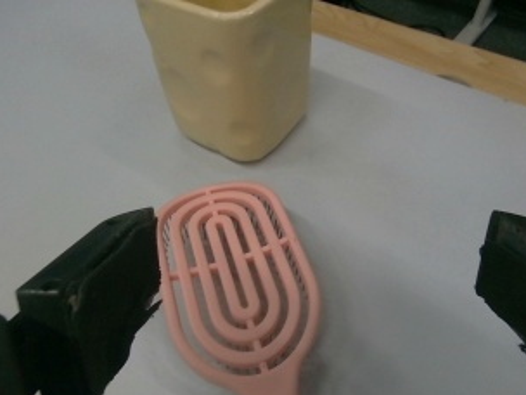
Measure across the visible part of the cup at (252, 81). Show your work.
Physical size ≈ 9.8 cm
Endpoints: (161, 81), (308, 81)
Size in the image = 308 - 161 = 147 px
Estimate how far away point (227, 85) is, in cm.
21.1
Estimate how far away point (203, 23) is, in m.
0.186
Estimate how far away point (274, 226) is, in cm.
20.1
